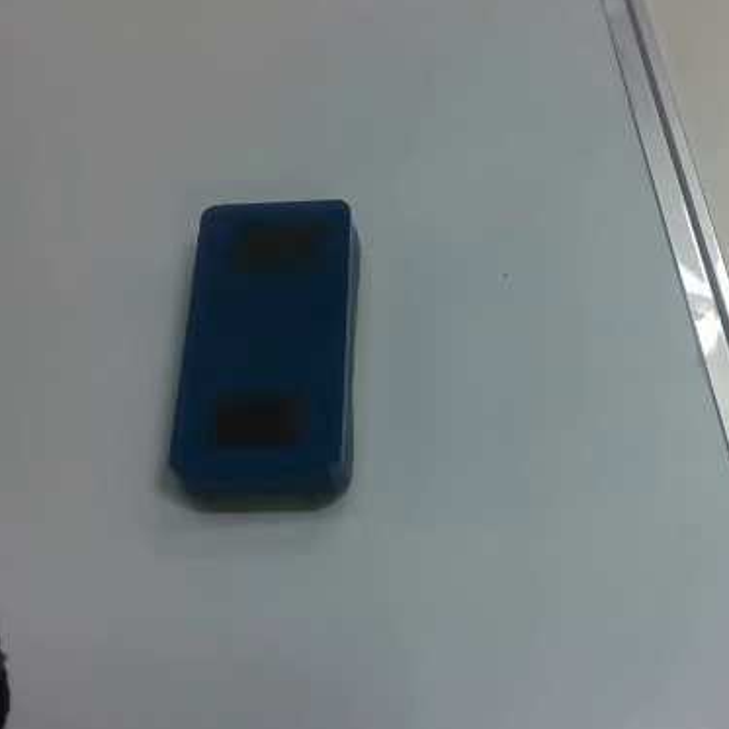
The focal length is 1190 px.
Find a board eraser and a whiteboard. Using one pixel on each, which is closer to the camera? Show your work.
Board eraser: at (266, 352), depth ≈ 39.7 cm
Whiteboard: at (79, 85), depth ≈ 50.8 cm
Depths: 39.7 < 50.8
Closer: board eraser
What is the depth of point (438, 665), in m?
0.35
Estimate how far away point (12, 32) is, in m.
0.53
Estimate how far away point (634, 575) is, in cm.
37.1
